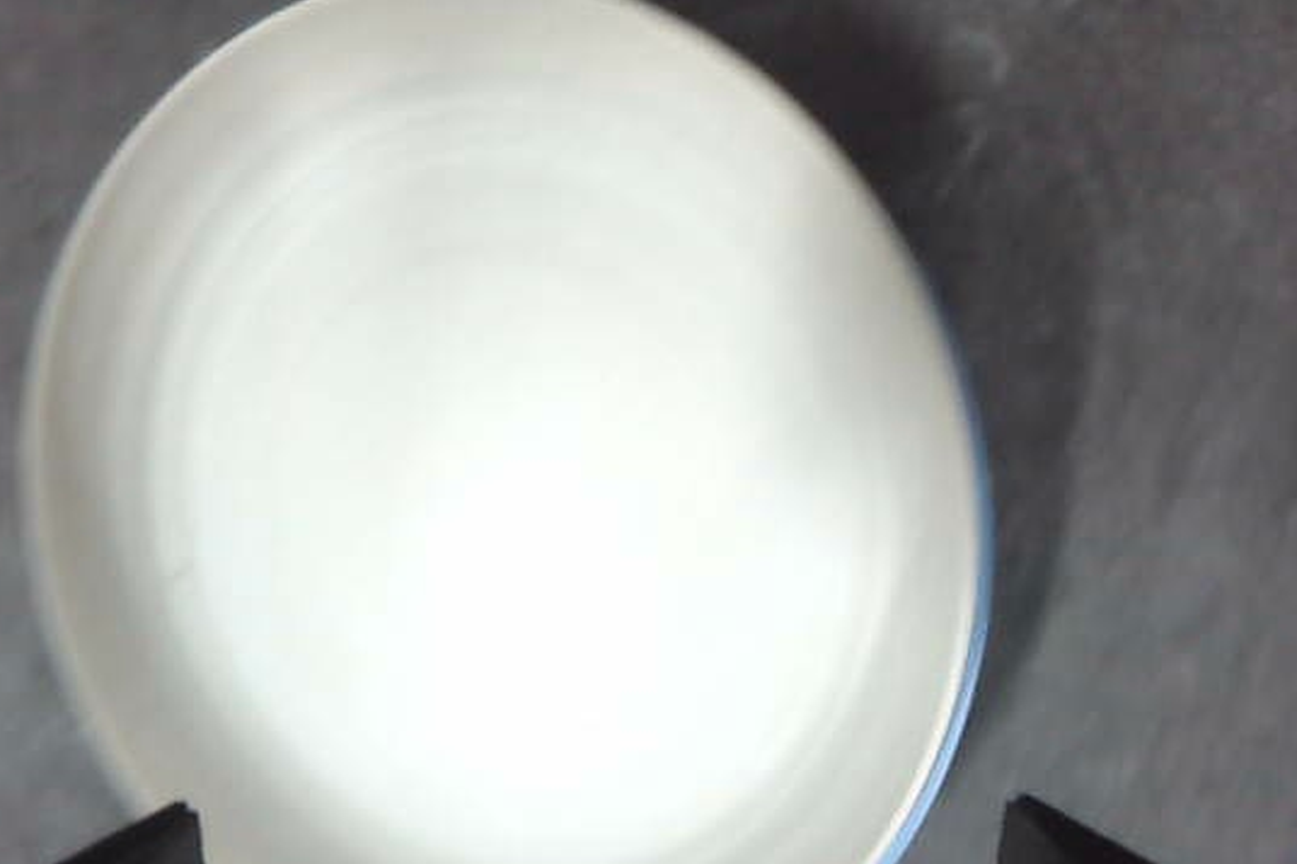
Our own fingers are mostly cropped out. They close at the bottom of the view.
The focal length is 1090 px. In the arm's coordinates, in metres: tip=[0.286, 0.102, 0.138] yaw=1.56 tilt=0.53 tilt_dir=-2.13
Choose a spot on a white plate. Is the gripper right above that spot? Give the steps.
White plate: at (502, 465)
Spot straight below the gripper: (835, 675)
Offset right in the image ≈ -0.074 m
Offset up in the image ≈ 0.039 m
Image right, in the arm's axes = (cos(yaw), sin(yaw)) = (cos(1.56), sin(1.56)) = (0.011, 1.000)
Image up, in the arm's axes = (-sin(yaw), cos(yaw)) = (-1.000, 0.011)
Move = offset right × image right + offset up × image up = -0.074 × (0.011, 1.000) + 0.039 × (-1.000, 0.011) = (-0.040, -0.074) m
New position = tip + move = (0.286, 0.102) + (-0.040, -0.074) = (0.246, 0.028) m
Length of the move = √((-0.040)² + (-0.074)²) = 0.084 m
Lined up (within 0.02 m)? 0.084 ≥ 0.02, so no
